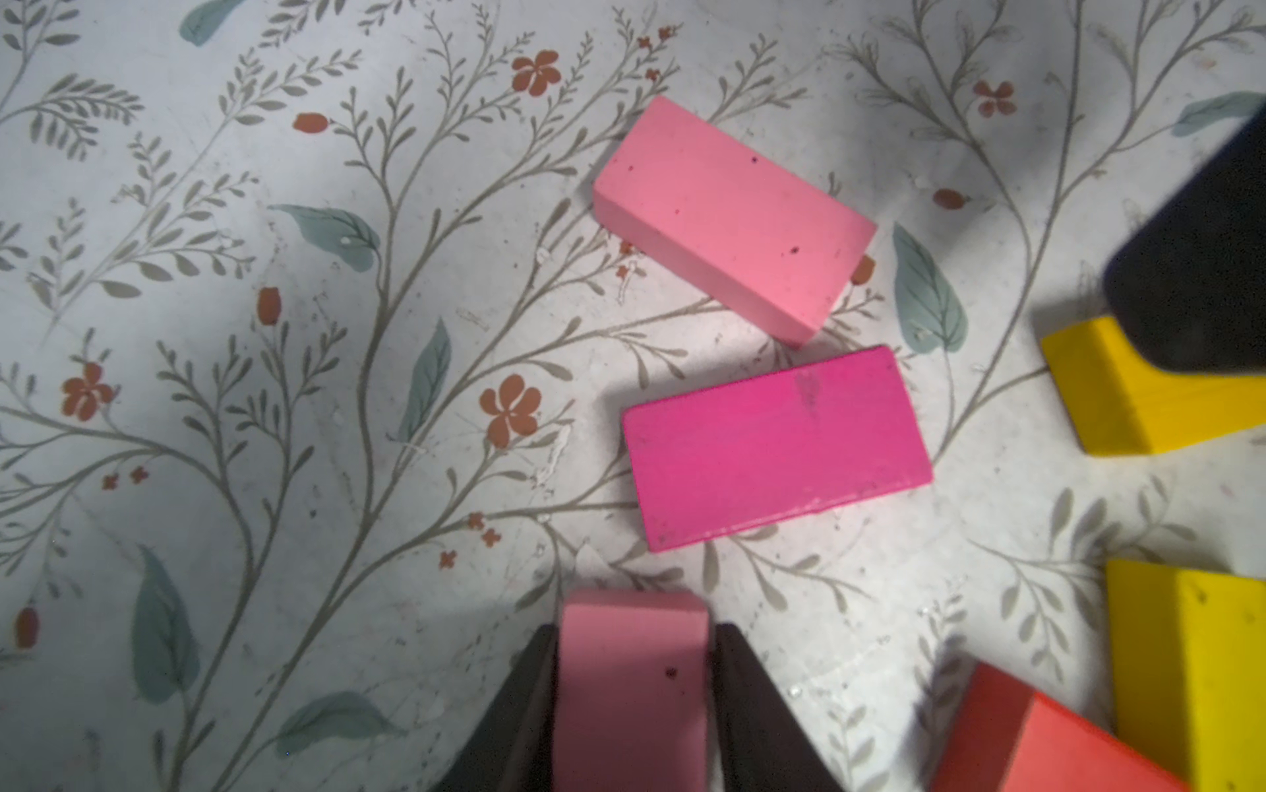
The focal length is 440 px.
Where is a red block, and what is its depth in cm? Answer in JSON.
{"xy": [1022, 744], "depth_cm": 8.2}
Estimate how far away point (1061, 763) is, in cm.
8.1
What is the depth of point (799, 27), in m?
0.126
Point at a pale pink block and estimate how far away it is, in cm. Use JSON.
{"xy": [630, 711], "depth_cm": 8.3}
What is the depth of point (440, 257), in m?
0.114
